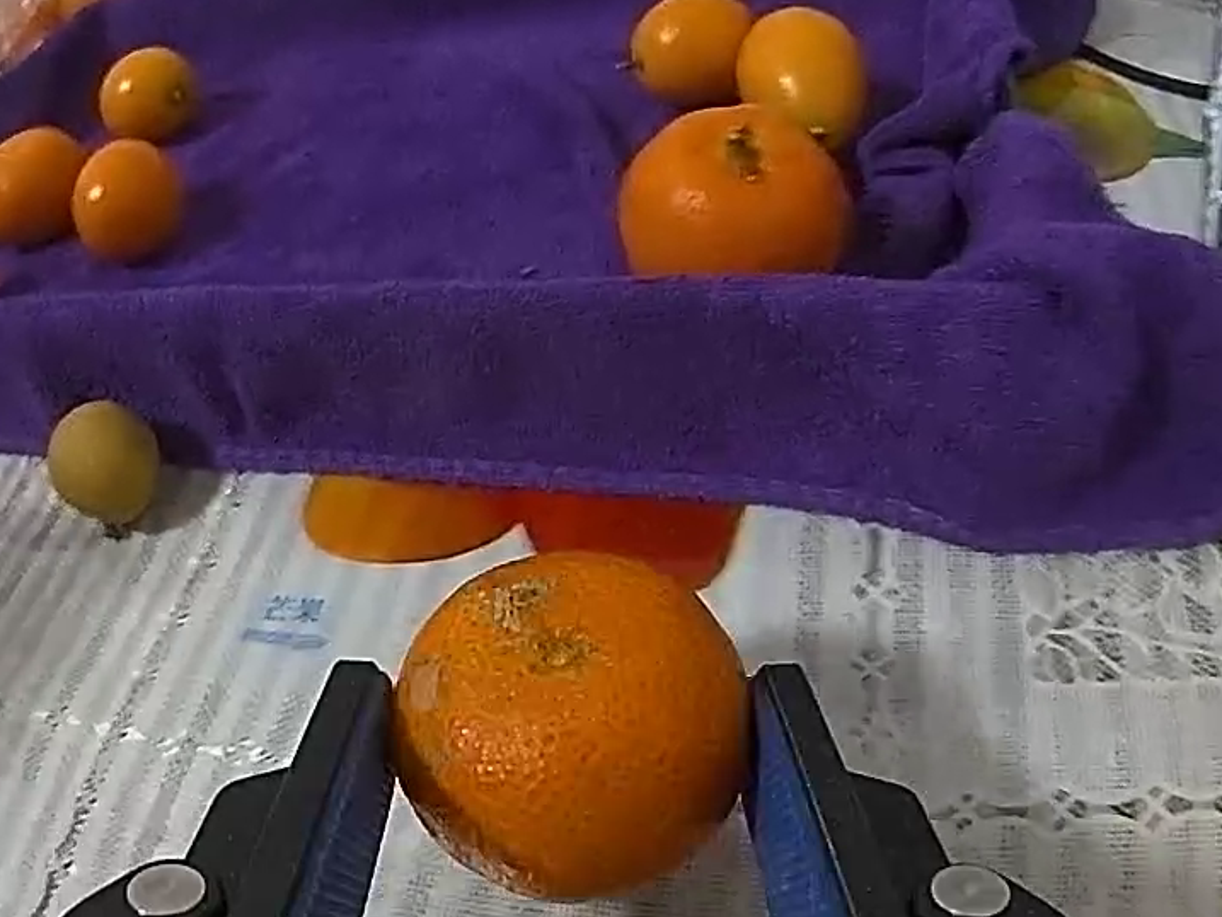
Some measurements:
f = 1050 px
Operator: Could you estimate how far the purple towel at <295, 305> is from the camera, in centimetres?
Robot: 17.9 cm.
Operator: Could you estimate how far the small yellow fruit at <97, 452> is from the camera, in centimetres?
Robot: 19.3 cm.
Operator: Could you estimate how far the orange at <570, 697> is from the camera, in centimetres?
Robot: 10.4 cm.
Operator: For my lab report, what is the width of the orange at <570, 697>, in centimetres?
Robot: 3.8 cm.
